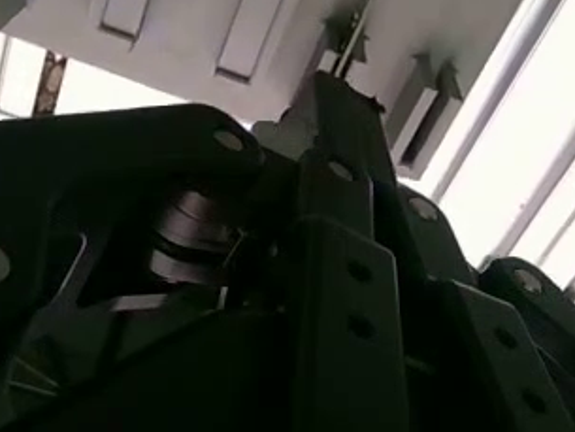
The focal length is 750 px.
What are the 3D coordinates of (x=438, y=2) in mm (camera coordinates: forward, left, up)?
(254, -52, 74)

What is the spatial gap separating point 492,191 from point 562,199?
0.029 m

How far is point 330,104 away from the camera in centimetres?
15.1

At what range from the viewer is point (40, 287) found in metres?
0.076

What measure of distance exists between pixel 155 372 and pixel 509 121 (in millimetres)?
239

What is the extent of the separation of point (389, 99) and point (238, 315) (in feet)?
0.652

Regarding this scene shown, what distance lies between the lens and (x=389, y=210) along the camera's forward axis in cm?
12.9

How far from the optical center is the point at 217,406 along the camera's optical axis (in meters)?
0.077

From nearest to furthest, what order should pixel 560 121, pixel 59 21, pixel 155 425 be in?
1. pixel 155 425
2. pixel 59 21
3. pixel 560 121

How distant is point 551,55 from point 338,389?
230 millimetres

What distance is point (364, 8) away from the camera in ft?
0.826

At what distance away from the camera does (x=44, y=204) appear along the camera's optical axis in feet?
0.280

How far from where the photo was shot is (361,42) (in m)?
0.259

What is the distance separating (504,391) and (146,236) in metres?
0.055

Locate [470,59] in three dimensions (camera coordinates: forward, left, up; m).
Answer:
(0.266, -0.066, 0.056)

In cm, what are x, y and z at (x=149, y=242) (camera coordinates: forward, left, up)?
(11.1, 2.0, -0.4)

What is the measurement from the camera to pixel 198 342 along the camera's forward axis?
83 mm

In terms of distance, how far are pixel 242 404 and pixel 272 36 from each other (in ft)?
0.635

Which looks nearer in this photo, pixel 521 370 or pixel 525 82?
pixel 521 370

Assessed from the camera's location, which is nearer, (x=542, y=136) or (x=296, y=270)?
(x=296, y=270)

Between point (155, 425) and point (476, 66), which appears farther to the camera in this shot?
point (476, 66)

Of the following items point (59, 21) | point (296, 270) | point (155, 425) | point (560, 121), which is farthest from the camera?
point (560, 121)

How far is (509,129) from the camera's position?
0.953ft
